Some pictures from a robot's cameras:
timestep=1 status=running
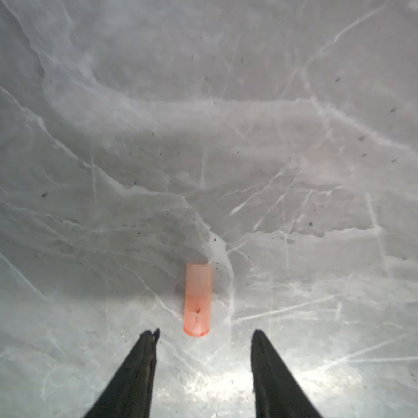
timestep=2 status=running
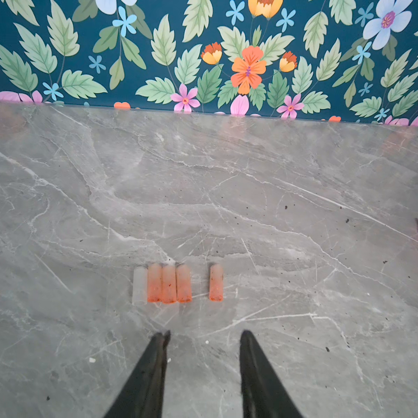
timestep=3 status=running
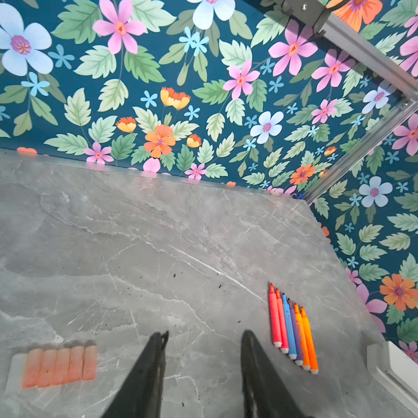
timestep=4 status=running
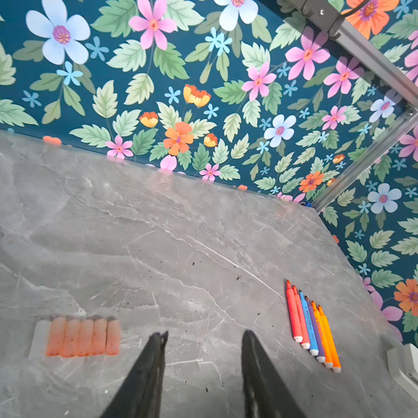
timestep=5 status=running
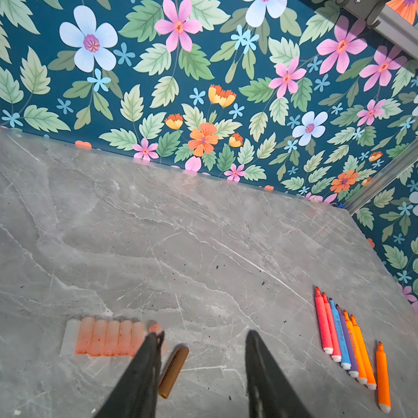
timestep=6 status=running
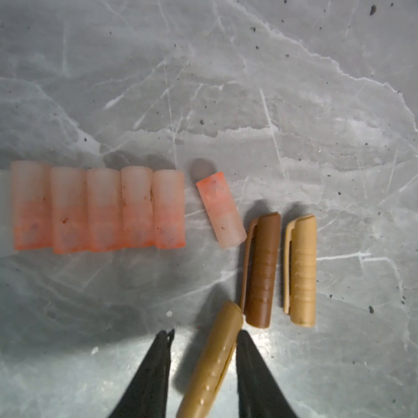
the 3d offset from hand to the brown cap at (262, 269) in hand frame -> Move the gripper 3.2 cm right, 0.5 cm up and 3.8 cm forward.
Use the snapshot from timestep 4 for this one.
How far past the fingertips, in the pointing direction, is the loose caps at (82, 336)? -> Around 12.8 cm forward.
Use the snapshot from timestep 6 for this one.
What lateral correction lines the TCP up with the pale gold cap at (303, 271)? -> About 5.6 cm right, I think.
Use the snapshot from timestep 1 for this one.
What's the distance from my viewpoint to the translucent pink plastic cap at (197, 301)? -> Depth: 13.0 cm.
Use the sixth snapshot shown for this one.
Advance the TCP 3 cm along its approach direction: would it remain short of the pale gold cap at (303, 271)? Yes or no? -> yes
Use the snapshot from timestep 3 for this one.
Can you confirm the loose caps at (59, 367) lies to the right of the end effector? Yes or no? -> no
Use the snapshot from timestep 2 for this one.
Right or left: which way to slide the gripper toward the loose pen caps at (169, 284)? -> It's left for the loose pen caps at (169, 284).
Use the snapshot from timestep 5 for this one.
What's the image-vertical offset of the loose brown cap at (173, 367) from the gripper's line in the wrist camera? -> Moving 21.0 cm down aligns it.
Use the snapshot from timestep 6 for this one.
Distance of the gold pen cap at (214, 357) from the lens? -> Somewhere near 12.2 cm.
